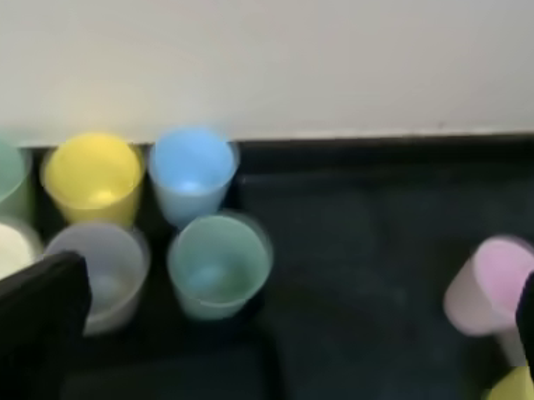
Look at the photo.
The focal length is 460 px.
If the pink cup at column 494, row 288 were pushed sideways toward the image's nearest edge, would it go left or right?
right
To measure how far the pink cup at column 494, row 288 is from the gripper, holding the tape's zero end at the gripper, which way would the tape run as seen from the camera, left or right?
right
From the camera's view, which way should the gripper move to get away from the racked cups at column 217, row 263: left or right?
right
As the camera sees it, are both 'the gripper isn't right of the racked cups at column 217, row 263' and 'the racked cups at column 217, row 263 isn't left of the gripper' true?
no
